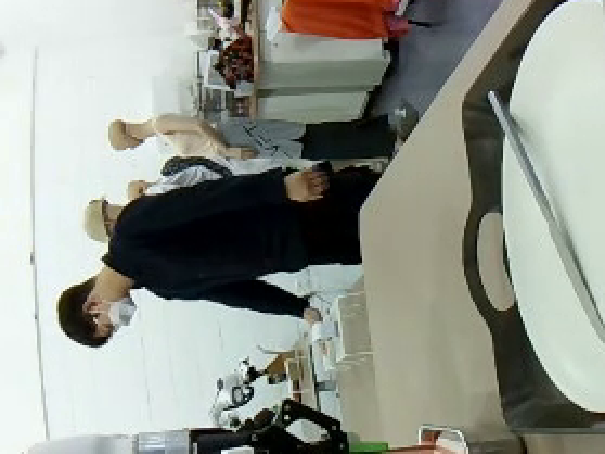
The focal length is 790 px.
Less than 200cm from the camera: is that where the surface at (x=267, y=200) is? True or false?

False.

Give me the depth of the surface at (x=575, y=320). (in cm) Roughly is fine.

Roughly 50cm.

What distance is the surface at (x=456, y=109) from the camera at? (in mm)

Roughly 796mm.

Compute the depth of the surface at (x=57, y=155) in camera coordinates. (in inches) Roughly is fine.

Roughly 181in.

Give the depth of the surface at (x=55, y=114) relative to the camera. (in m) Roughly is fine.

Roughly 4.61m.

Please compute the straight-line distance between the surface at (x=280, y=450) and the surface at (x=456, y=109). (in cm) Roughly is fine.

Roughly 38cm.

